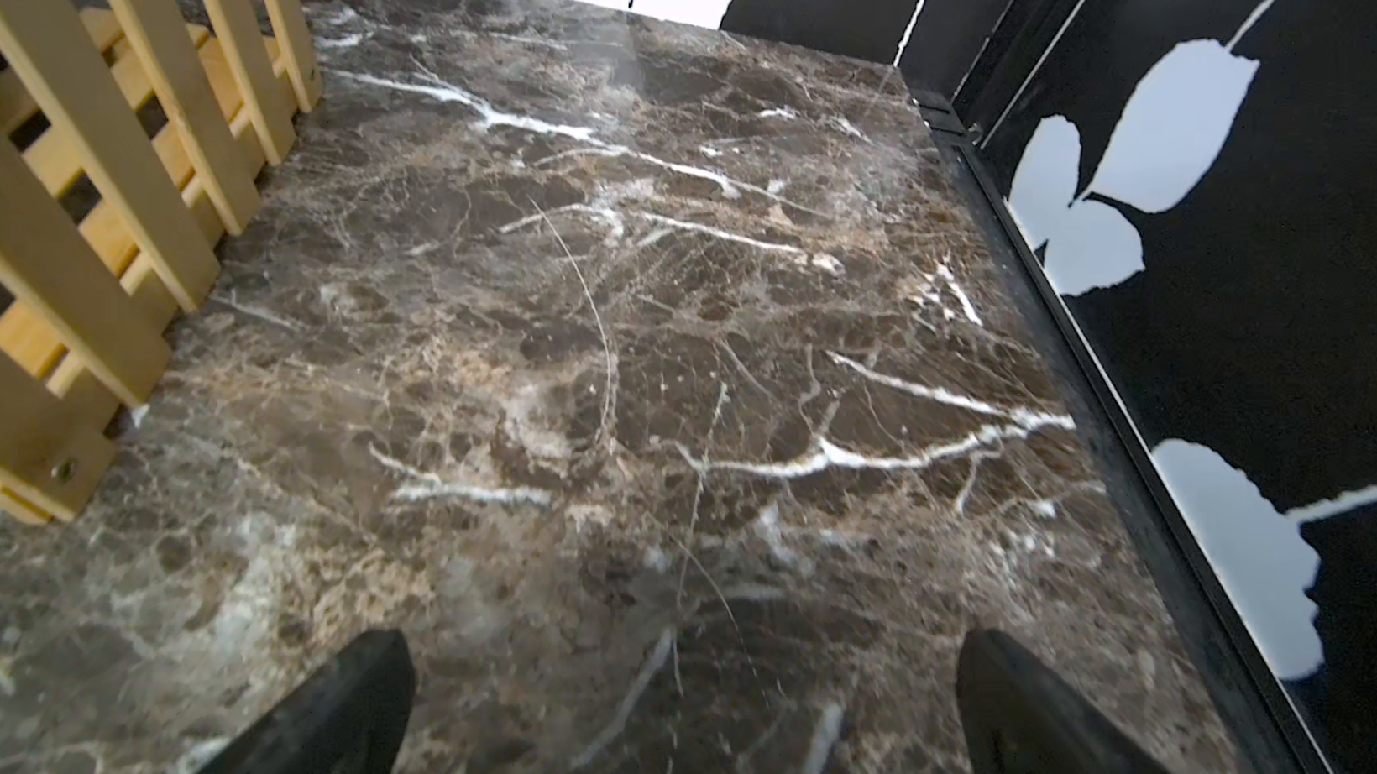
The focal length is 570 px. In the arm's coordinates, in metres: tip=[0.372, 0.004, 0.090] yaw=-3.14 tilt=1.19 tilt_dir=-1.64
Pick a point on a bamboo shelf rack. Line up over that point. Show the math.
Bamboo shelf rack: pixel (14, 450)
Spot straight below the gripper: (626, 729)
Error right in the picture ~ -0.157 m
Error up in the picture ~ 0.042 m
Picture right, in the arm's axes = (cos(yaw), sin(yaw)) = (cos(-3.14), sin(-3.14)) = (-1.000, -0.002)
Picture up, in the arm's axes = (-sin(yaw), cos(yaw)) = (0.002, -1.000)
Move = error right * picture right + error up * picture up = -0.157 * (-1.000, -0.002) + 0.042 * (0.002, -1.000) = (0.157, -0.042) m
Goal = tip + move = (0.372, 0.004) + (0.157, -0.042) = (0.529, -0.038) m
Distance to move = sqrt(0.157**2 + (-0.042)**2) = 0.163 m
Already lined up (within 0.02 m)? 0.163 >= 0.02, so no
